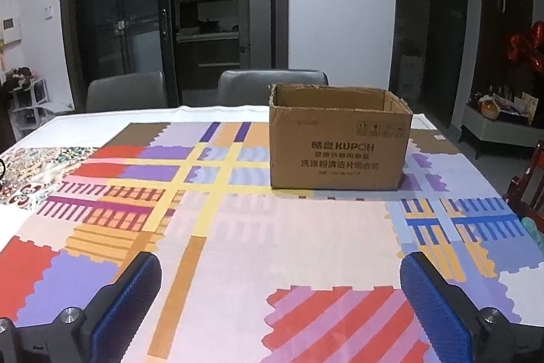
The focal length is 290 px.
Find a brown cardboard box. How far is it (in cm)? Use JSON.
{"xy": [332, 137], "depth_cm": 45.2}
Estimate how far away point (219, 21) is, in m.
3.415
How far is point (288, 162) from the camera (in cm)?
48.1
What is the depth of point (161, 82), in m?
1.008
